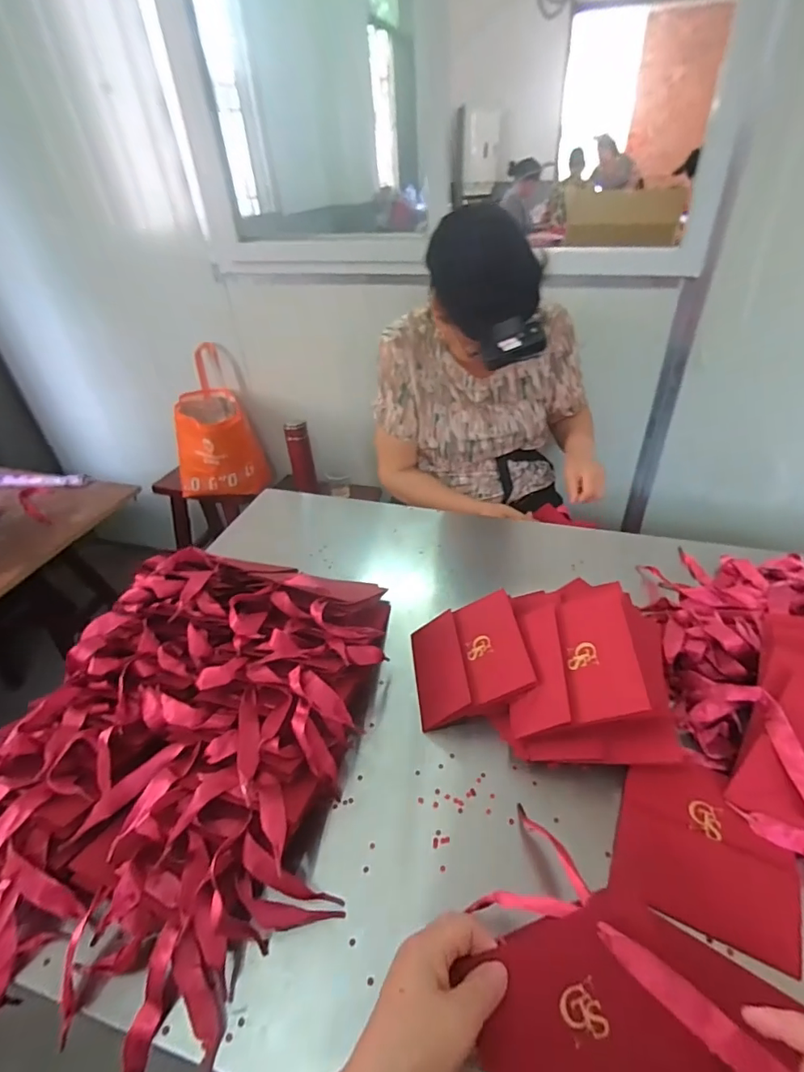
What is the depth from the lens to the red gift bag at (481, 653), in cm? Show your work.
Opposite edges: (415, 676), (525, 642)
Actual size across the view ≈ 13.5 cm
Size in pixels = √((525 − 415)² + (676 − 642)²) = 115 px
Focal length ≈ 490 px
Distance = focal length × actual size ÷ size in pixels = 490 × 13.5 ÷ 115 = 57.5 cm
